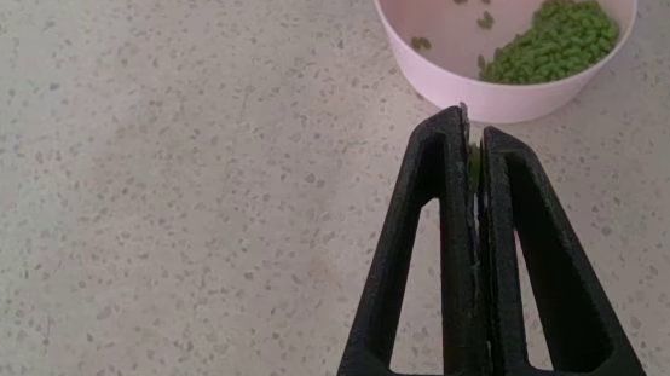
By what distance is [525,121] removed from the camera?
14.58 inches

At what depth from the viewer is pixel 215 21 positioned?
0.413m

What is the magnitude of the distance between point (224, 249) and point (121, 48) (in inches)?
5.13

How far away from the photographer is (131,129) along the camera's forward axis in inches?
14.89

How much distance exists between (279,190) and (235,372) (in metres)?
0.084

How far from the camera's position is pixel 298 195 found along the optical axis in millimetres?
355

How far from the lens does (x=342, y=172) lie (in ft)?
1.180

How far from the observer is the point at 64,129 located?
38.0 centimetres

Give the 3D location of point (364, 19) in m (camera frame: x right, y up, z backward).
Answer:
(0.016, 0.088, -0.409)

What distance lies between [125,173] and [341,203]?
0.100 m

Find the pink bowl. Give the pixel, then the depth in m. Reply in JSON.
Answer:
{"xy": [504, 5], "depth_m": 0.408}

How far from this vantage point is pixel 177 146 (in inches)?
14.63

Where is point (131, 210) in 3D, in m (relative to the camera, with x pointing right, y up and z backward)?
(-0.089, -0.010, -0.355)

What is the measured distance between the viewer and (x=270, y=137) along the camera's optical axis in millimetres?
372

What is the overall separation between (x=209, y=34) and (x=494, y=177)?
0.320 m
